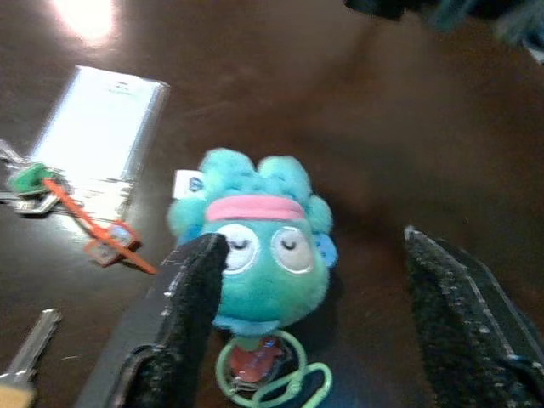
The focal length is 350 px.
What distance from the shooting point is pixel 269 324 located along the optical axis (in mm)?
150

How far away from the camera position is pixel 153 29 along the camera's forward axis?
0.293 meters

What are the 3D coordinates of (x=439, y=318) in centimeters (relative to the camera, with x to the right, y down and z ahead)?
(4.0, 2.8, 8.4)

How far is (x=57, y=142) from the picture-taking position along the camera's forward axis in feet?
0.730

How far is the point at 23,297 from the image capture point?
174 millimetres

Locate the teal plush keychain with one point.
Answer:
(254,247)

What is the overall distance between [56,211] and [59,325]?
0.066m

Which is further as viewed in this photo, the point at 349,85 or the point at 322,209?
the point at 349,85

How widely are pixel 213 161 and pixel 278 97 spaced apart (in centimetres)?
10.4

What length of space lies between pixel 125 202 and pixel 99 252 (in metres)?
0.032

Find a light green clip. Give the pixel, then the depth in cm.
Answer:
[293, 385], 16.2 cm

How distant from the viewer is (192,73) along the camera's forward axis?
27.0 cm

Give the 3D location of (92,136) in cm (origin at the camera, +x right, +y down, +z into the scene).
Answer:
(-12.0, -4.4, 22.8)

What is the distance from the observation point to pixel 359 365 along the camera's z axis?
172mm

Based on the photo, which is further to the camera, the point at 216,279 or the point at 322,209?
the point at 322,209

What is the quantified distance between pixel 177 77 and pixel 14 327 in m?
0.192

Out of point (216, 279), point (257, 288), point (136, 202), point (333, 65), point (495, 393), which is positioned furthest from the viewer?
point (333, 65)

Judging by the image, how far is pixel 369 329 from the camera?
180mm

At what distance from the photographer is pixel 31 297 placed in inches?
6.86
